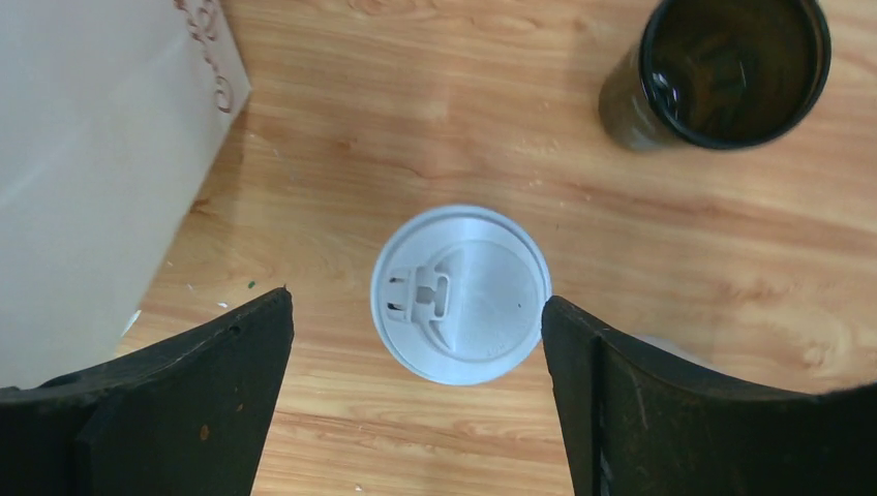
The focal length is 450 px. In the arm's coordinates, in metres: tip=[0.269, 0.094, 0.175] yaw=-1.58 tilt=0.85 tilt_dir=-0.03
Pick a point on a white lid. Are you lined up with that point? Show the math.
White lid: at (461, 278)
Where the gripper would land if lowered straight down: (420, 280)
Offset right in the image ≈ 0.019 m
Offset up in the image ≈ 0.001 m
Image right, in the arm's axes = (cos(yaw), sin(yaw)) = (cos(-1.58), sin(-1.58)) = (-0.009, -1.000)
Image up, in the arm's axes = (-sin(yaw), cos(yaw)) = (1.000, -0.009)
Move = offset right · image right + offset up · image up = 0.019 · (-0.009, -1.000) + 0.001 · (1.000, -0.009) = (0.001, -0.019) m
New position = tip + move = (0.269, 0.094) + (0.001, -0.019) = (0.270, 0.075) m
Distance to move = √(0.001² + (-0.019)²) = 0.019 m
Lined up (within 0.02 m)? 0.019 < 0.02, so yes
